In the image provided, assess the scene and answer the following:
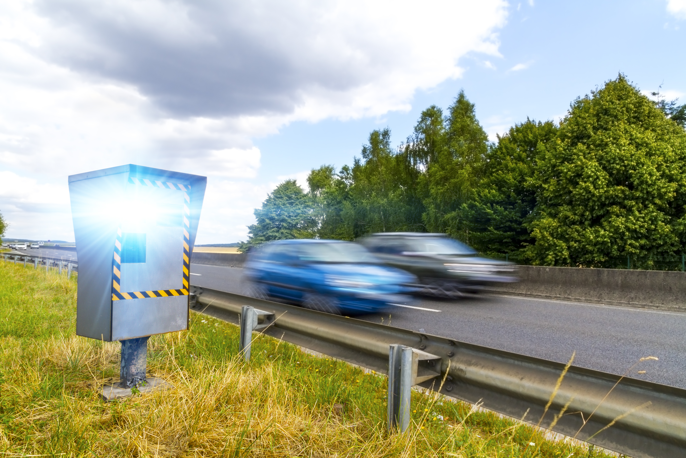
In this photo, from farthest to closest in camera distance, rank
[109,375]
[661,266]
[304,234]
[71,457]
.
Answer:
1. [304,234]
2. [661,266]
3. [109,375]
4. [71,457]

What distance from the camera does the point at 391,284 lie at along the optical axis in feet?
28.0

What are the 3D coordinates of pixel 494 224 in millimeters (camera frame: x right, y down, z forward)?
(12499, -344, 38438)

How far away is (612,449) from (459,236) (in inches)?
1599

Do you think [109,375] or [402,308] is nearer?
[109,375]

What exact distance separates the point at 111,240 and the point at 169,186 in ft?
2.16

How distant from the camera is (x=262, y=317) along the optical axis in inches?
178

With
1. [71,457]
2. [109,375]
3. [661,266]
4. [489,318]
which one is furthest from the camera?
[661,266]

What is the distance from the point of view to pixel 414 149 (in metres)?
55.3

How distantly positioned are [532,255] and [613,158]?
310 inches

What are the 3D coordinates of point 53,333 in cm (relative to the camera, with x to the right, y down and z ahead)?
(-361, 130, 582)

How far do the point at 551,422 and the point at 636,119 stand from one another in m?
36.2

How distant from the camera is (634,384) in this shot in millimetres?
2137

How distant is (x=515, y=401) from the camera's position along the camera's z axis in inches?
101

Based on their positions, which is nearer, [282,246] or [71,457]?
[71,457]

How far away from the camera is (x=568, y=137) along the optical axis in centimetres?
3391

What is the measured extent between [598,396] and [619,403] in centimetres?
9

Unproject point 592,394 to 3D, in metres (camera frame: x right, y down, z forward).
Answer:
(1.21, 0.80, 2.27)

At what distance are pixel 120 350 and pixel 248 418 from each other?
7.53 ft

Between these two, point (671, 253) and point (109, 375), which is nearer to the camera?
point (109, 375)

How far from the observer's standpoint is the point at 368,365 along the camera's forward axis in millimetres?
3404

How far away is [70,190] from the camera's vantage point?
4074 mm

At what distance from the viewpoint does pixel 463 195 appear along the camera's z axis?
141ft
